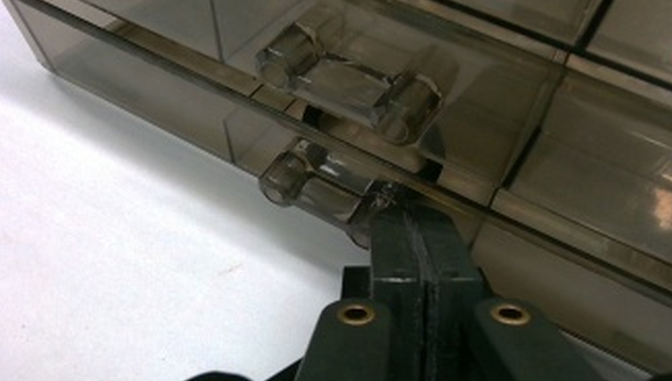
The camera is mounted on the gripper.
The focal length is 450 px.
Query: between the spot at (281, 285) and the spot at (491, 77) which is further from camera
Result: spot at (281, 285)
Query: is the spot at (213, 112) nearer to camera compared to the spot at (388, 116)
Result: nope
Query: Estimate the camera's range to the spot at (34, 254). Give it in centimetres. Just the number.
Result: 12.2
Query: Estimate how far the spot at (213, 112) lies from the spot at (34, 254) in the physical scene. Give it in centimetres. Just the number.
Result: 6.1
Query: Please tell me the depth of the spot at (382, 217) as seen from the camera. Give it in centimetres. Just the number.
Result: 9.2
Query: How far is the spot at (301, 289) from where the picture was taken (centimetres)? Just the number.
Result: 11.8
